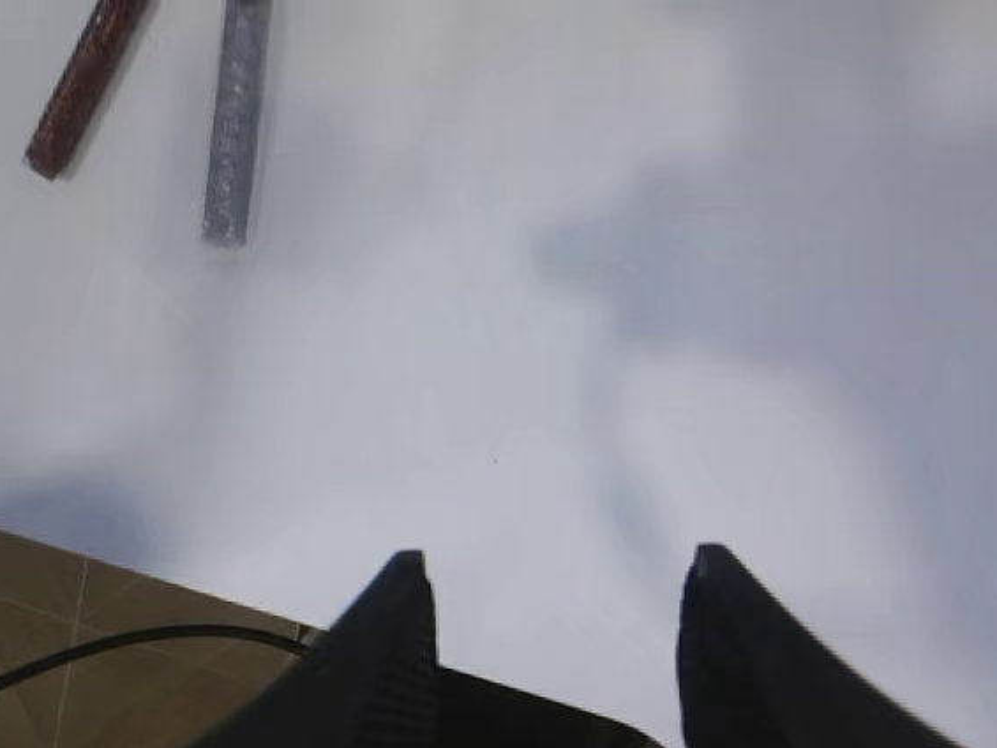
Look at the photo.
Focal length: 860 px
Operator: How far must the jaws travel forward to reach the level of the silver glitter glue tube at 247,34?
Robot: 27.9 centimetres
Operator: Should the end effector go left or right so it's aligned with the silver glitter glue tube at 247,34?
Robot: left
